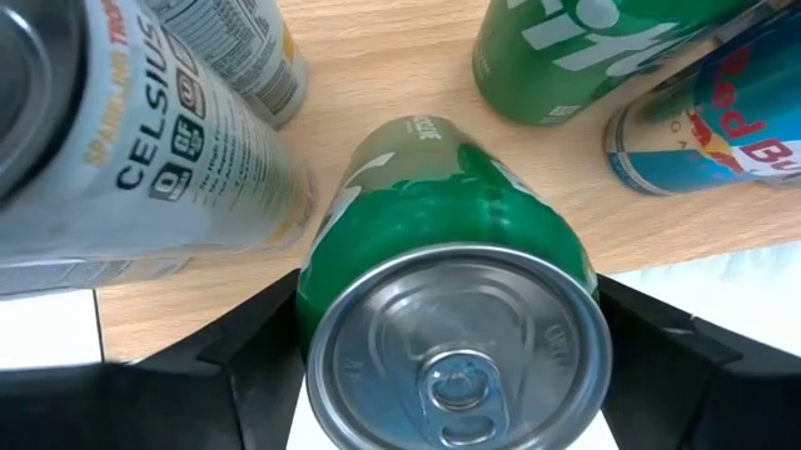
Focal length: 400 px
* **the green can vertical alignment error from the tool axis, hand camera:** Up 1 inch
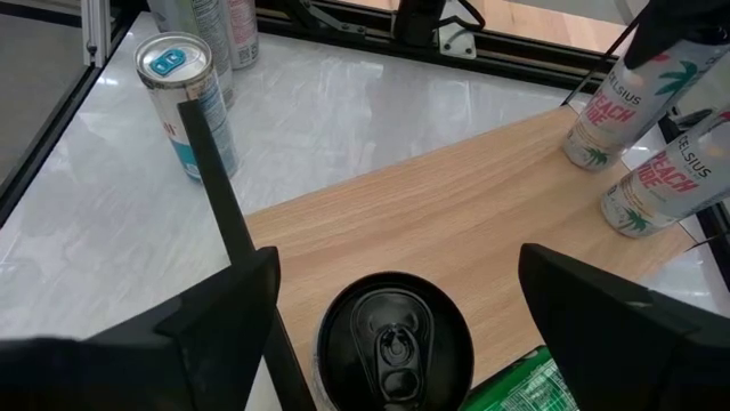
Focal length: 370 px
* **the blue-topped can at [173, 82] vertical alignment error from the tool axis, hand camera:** Up 2 inches
